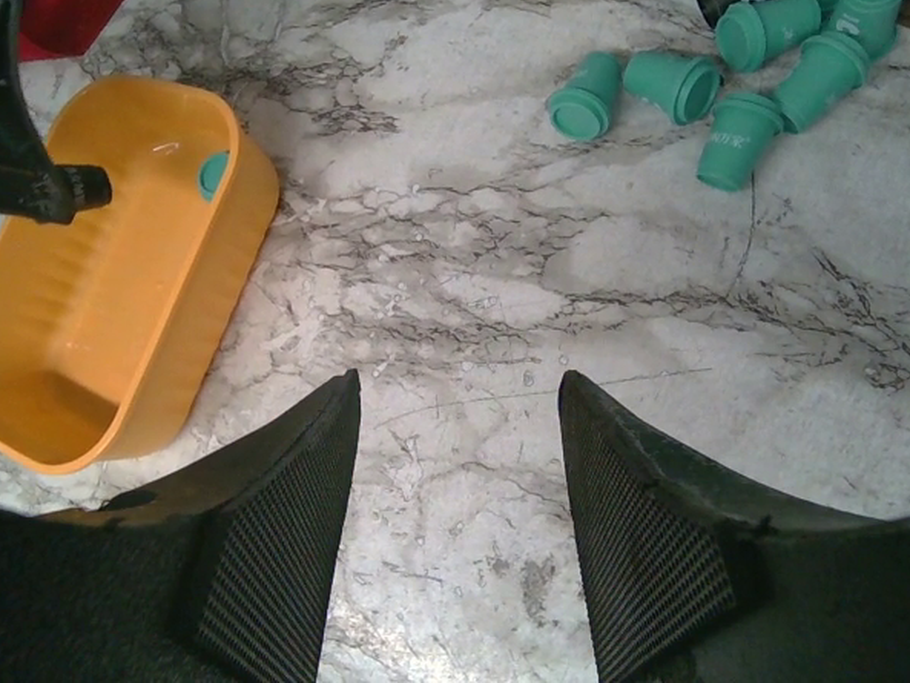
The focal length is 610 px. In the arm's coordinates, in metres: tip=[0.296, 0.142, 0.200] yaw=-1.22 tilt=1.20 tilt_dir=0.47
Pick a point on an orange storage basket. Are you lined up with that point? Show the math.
Orange storage basket: at (102, 313)
Going straight down, the gripper lands at: (563, 453)
Gap right in the image ≈ -0.328 m
Gap up in the image ≈ 0.106 m
Image right, in the arm's axes = (cos(yaw), sin(yaw)) = (cos(-1.22), sin(-1.22)) = (0.344, -0.939)
Image up, in the arm's axes = (-sin(yaw), cos(yaw)) = (0.939, 0.344)
Move = gap right × image right + gap up × image up = -0.328 × (0.344, -0.939) + 0.106 × (0.939, 0.344) = (-0.013, 0.344) m
Goal = tip + move = (0.296, 0.142) + (-0.013, 0.344) = (0.283, 0.486) m
Length of the move = √((-0.013)² + 0.344²) = 0.344 m
Lined up (within 0.02 m)? 0.344 ≥ 0.02, so no
